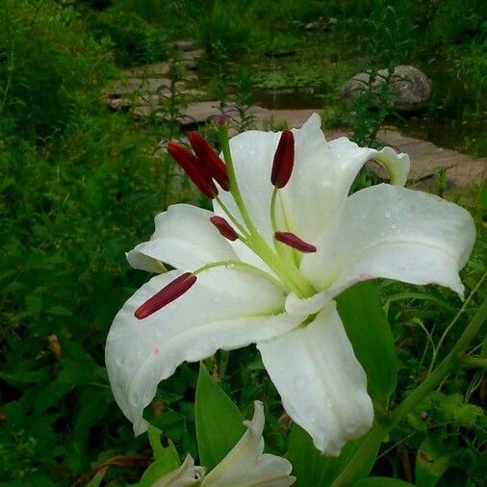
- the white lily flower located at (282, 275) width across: 176 mm.
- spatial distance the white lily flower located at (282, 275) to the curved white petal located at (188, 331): 63 mm.
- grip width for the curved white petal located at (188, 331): 44 mm.
